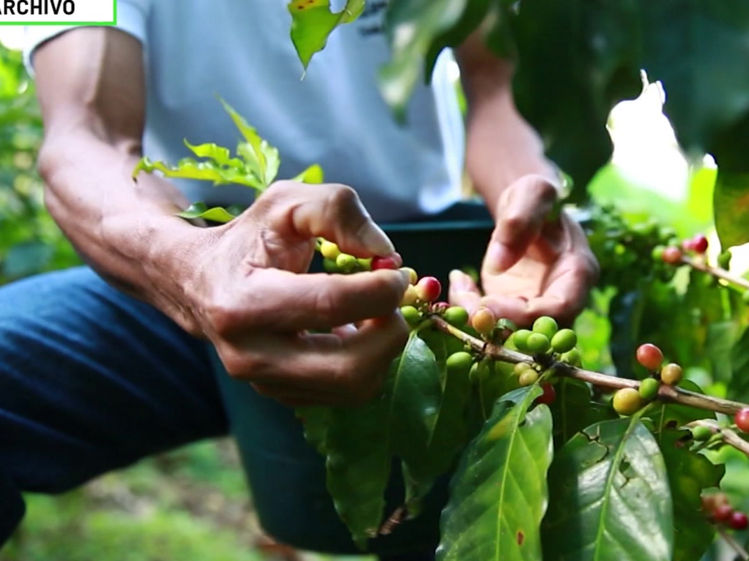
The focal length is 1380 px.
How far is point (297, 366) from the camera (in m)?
0.771
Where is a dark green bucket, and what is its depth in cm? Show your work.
Location: (281, 430)
Edges: (276, 538), (462, 203)
Apparent span = sqrt((462 - 276)^2 + (538 - 203)^2) = 383 px
Physical span: about 31.6 cm
Depth = focal length * physical span / apparent span = 1380 * 31.6 / 383 = 113.9 cm
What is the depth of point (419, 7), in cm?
55.1
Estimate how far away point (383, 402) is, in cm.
80.5
